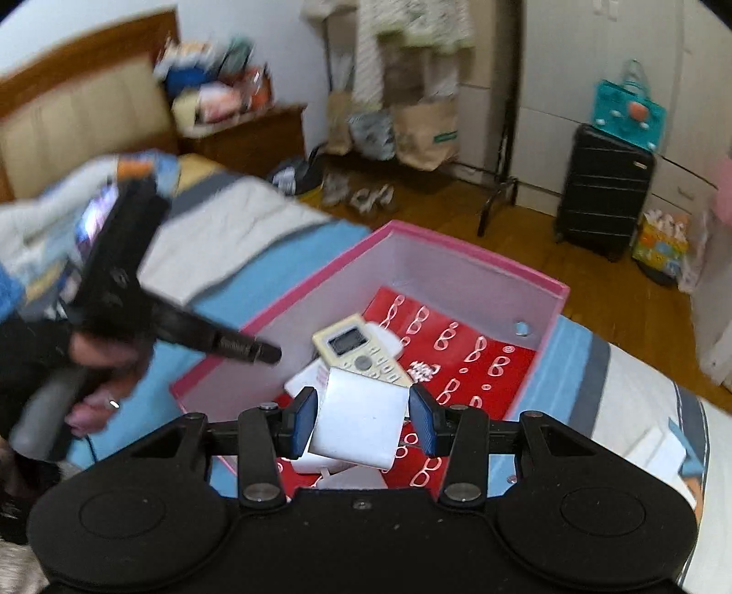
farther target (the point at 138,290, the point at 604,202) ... The point at 604,202
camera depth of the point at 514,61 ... 42.5 inches
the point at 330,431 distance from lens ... 5.1 inches
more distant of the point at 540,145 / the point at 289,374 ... The point at 540,145
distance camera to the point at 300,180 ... 42.5 inches
